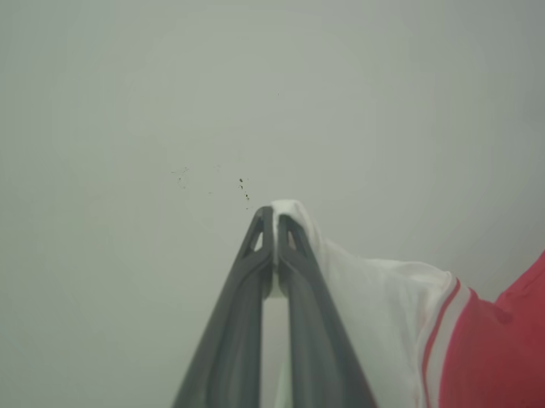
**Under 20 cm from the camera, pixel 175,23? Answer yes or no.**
No

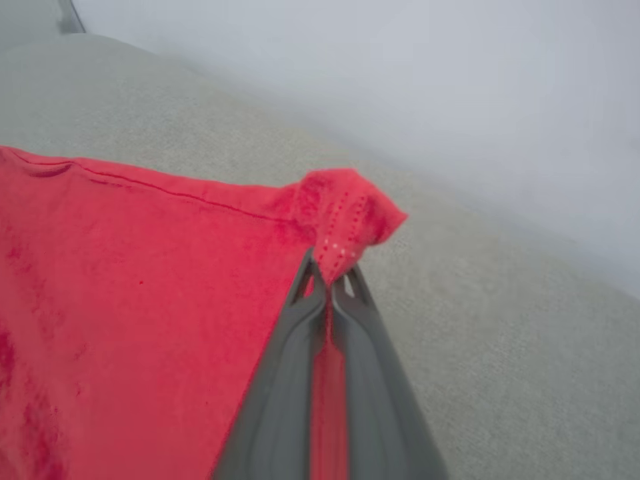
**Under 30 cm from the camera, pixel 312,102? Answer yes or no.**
No

